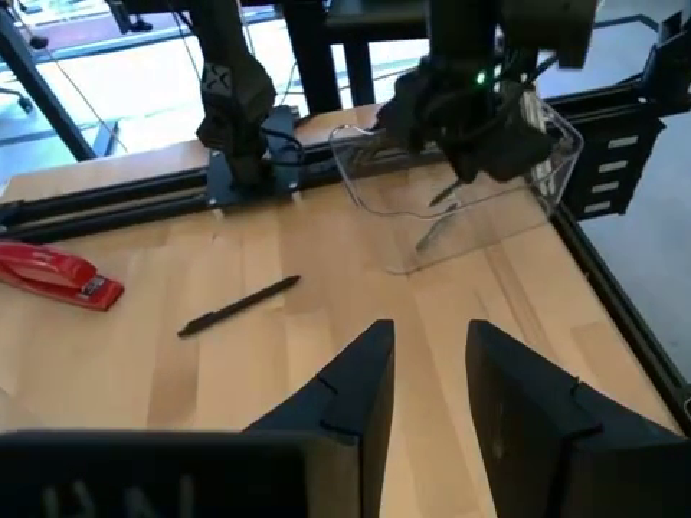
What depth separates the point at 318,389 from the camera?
0.235 ft

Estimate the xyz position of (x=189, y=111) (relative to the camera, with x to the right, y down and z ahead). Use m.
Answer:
(-0.803, -0.766, 2.506)

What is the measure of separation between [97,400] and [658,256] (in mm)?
1629

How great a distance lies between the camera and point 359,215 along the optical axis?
2.010 feet

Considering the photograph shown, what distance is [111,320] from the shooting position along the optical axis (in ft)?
1.837

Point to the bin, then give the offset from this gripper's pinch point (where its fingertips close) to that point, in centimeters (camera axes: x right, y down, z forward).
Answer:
(432, 216), offset (9.0, -7.4, 47.5)

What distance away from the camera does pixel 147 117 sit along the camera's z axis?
253.3 cm

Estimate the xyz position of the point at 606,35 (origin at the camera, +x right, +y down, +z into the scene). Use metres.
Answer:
(1.483, -1.274, 2.510)

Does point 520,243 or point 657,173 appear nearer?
point 520,243

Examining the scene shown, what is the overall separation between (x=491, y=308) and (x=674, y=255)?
135.7cm

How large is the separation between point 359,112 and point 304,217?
9.80 inches

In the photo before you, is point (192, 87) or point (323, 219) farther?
point (192, 87)

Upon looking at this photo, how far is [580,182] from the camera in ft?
2.282

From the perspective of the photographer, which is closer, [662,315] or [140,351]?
[140,351]

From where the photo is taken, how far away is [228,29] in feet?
1.680

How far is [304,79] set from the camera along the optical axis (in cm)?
96.7

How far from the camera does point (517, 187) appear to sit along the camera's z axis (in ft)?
1.901

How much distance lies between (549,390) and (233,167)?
61.2cm
